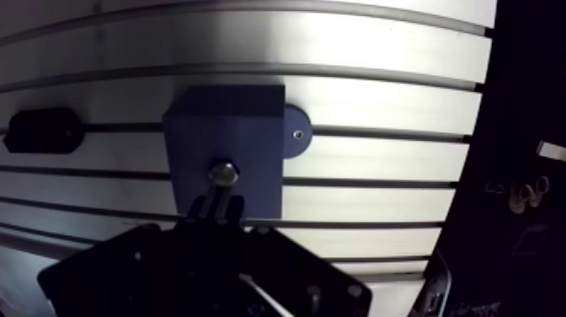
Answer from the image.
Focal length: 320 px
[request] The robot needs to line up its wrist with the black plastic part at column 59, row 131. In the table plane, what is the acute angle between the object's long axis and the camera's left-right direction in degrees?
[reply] 5°
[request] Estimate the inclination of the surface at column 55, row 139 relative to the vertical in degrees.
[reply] 77°
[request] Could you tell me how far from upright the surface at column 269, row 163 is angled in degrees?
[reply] 89°
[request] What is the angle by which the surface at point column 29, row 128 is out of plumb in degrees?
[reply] 60°
